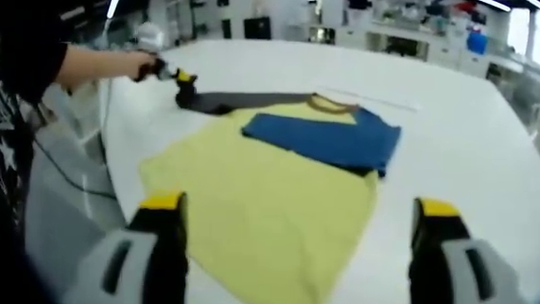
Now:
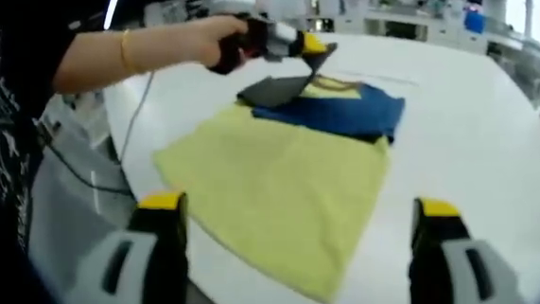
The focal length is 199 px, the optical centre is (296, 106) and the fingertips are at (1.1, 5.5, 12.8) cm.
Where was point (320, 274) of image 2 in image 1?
out of view
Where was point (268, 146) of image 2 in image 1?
[254, 170]
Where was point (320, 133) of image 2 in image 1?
[309, 160]
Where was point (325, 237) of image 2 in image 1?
[304, 273]
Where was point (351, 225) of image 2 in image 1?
[331, 265]
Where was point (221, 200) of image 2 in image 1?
[203, 222]
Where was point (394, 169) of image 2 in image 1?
[383, 205]
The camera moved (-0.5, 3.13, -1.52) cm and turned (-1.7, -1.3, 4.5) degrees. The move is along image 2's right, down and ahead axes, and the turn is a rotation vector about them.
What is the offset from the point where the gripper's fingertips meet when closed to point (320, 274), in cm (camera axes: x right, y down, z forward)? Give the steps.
Same point in image 1: out of view, so can't triangulate
Depth ≈ 13.5 cm
Right of the camera ≈ 2.3 cm
Down from the camera ≈ 15.5 cm
Offset = (right, down, depth) − fingertips = (2.3, 15.5, 13.5) − (1.1, 5.5, 12.8) = (1.2, 10.0, 0.7) cm
If I closed now, would that point be between the fingertips? no
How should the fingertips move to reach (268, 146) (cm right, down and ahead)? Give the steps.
Same point in image 1: (254, 170)
Lens distortion: too large to triangulate
Depth ≈ 31.4 cm
Right of the camera = (x − centre x) × depth ÷ focal length = (268 − 296) × 31.4 ÷ 199 = -4.4 cm
Down from the camera = (y − centre y) × depth ÷ focal length = (146 − 106) × 31.4 ÷ 199 = 6.3 cm
Offset = (right, down, depth) − fingertips = (-4.4, 6.3, 31.4) − (1.1, 5.5, 12.8) = (-5.5, 0.8, 18.6) cm
If I closed now, would that point be between the fingertips? no
